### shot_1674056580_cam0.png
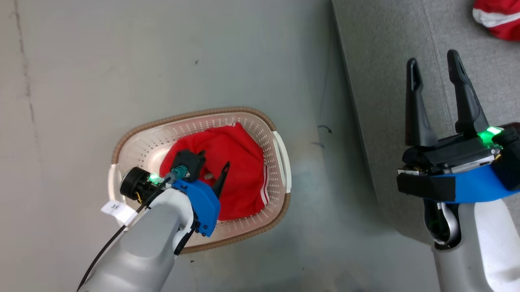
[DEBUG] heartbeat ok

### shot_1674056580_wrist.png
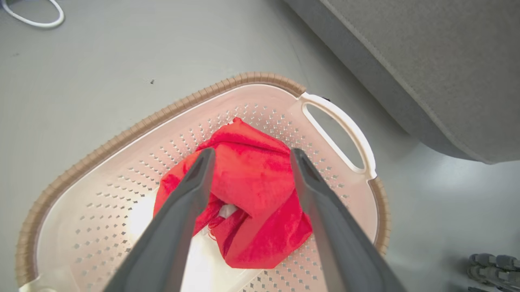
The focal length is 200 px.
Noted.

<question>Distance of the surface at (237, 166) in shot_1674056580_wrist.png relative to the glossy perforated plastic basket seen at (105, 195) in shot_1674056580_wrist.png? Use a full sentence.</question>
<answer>Measured in 3D, the distance from the glossy perforated plastic basket seen at (105, 195) in shot_1674056580_wrist.png to the surface at (237, 166) in shot_1674056580_wrist.png is 15.7cm.</answer>
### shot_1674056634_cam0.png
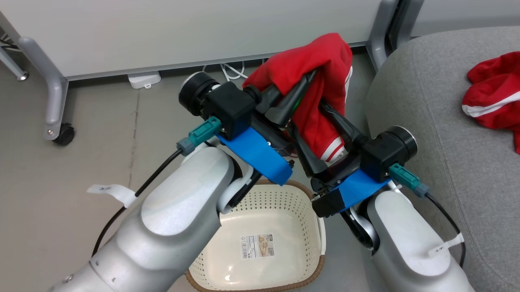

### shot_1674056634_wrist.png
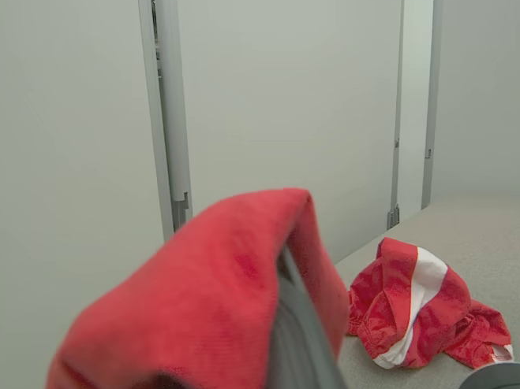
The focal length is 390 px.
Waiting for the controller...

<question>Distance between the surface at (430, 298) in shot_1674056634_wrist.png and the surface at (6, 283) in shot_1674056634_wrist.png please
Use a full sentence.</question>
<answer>A straight line from the surface at (430, 298) in shot_1674056634_wrist.png to the surface at (6, 283) in shot_1674056634_wrist.png would be 56.8cm long.</answer>
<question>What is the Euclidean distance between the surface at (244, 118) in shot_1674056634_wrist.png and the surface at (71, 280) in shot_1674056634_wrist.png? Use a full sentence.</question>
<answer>The distance separating the surface at (244, 118) in shot_1674056634_wrist.png and the surface at (71, 280) in shot_1674056634_wrist.png is roughly 47.3cm.</answer>
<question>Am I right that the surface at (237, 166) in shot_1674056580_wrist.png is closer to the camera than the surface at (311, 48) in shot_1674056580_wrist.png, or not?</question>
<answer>yes</answer>
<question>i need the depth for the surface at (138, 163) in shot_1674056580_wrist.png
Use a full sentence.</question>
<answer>In camera coordinates, the surface at (138, 163) in shot_1674056580_wrist.png has a depth of 22.9cm.</answer>
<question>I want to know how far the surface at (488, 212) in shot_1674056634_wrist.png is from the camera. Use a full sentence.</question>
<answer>In camera coordinates, the surface at (488, 212) in shot_1674056634_wrist.png has a depth of 98.7cm.</answer>
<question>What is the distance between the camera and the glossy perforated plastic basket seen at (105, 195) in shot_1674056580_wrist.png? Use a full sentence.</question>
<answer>The camera sees the glossy perforated plastic basket seen at (105, 195) in shot_1674056580_wrist.png at a depth of 22.4cm.</answer>
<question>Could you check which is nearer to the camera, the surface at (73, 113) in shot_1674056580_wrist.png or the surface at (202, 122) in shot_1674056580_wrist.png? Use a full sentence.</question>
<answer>Of the surface at (73, 113) in shot_1674056580_wrist.png and the surface at (202, 122) in shot_1674056580_wrist.png, the one in front from the camera's view is the surface at (202, 122) in shot_1674056580_wrist.png.</answer>
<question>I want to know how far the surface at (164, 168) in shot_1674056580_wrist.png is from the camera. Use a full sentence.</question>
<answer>The estimated depth of the surface at (164, 168) in shot_1674056580_wrist.png from the camera is 26.7cm.</answer>
